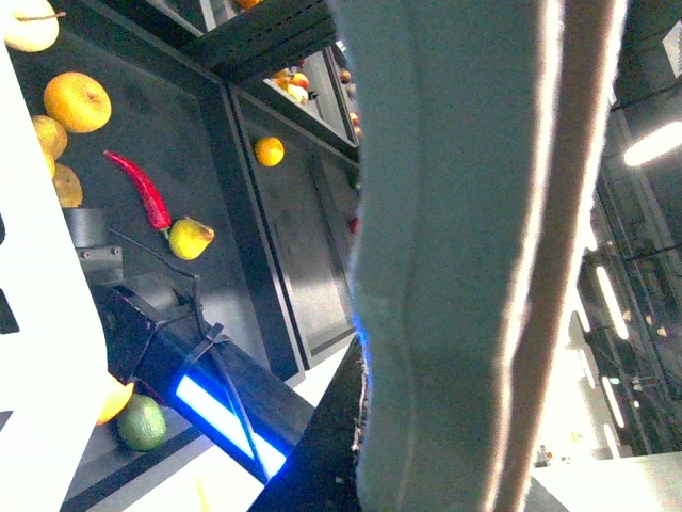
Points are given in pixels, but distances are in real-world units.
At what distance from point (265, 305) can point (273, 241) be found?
14.4cm

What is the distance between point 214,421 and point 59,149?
45.4cm

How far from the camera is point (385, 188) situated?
0.200ft

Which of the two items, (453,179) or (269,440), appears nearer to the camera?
(453,179)

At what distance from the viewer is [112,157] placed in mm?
673

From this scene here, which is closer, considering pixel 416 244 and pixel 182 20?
pixel 416 244

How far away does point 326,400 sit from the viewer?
0.083 metres

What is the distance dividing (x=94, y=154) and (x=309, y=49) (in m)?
0.527

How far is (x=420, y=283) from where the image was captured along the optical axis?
63mm

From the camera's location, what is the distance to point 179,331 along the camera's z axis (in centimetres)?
31.9

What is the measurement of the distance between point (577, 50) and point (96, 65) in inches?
33.08

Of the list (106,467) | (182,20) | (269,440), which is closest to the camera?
(269,440)

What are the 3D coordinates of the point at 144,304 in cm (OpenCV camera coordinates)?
(-14.8, 3.3, 32.0)

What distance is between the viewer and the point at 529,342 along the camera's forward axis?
0.066 m

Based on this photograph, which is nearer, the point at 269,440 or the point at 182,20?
the point at 269,440

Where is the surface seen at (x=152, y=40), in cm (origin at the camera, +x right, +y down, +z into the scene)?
(-34.4, -40.4, 77.3)

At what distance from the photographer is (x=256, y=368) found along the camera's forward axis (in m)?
0.332

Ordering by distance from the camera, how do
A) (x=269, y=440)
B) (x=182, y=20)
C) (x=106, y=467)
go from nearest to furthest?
(x=269, y=440)
(x=106, y=467)
(x=182, y=20)

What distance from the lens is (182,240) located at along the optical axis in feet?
2.380

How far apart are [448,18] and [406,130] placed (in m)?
0.014

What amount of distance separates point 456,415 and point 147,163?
79.5 centimetres

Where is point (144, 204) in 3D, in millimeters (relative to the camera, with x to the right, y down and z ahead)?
(-328, -94, 709)

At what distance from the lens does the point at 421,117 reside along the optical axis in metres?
0.056
